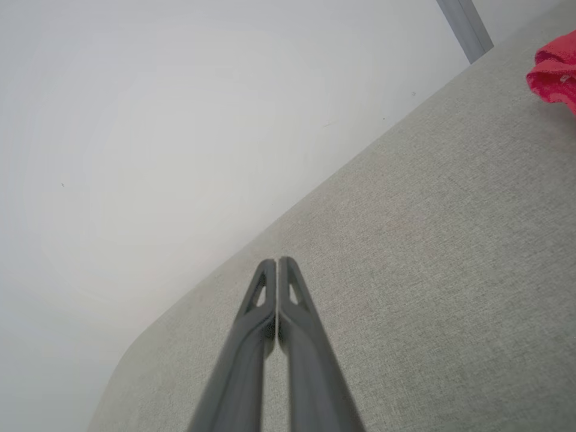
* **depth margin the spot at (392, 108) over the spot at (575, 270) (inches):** 14.8
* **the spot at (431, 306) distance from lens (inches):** 8.1
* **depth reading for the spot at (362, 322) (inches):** 9.2
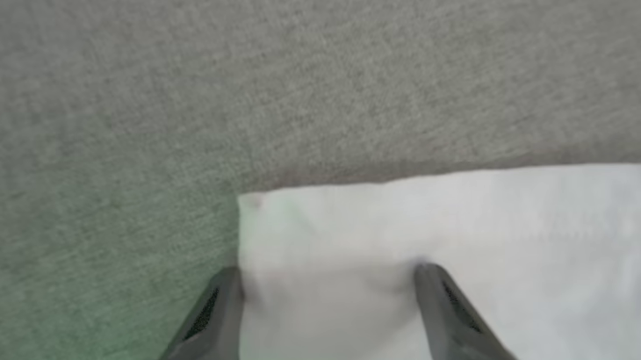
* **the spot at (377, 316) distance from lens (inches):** 4.3
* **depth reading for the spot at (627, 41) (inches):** 5.8
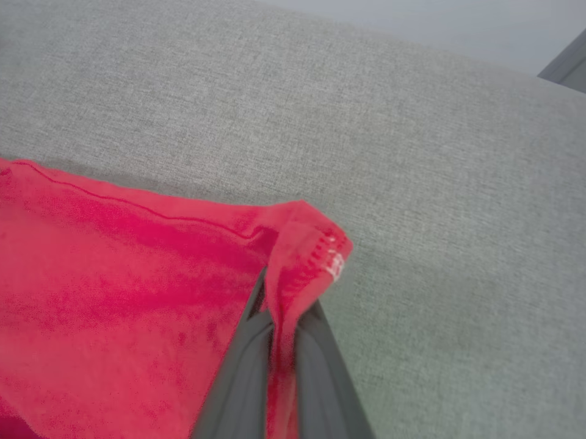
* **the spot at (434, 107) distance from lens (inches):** 8.9
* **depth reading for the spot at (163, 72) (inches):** 8.3
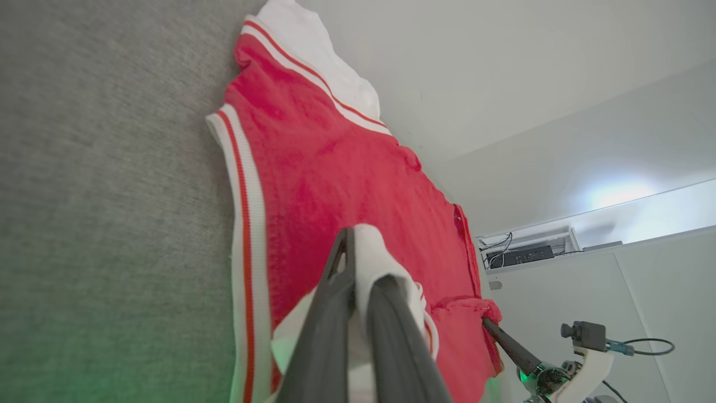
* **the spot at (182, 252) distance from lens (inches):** 4.1
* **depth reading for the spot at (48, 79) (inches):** 3.5
